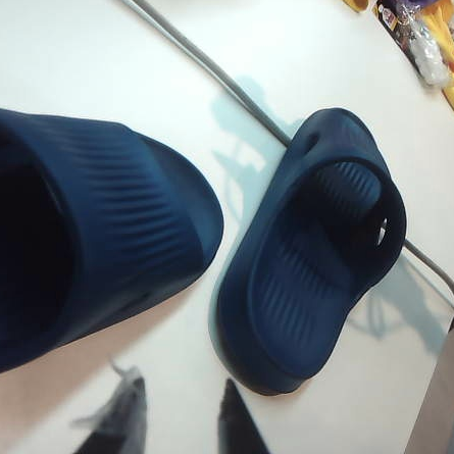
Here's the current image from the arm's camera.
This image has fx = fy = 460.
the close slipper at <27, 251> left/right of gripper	left
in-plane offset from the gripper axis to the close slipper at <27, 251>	85 mm left, 41 mm down
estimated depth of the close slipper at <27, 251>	214 mm
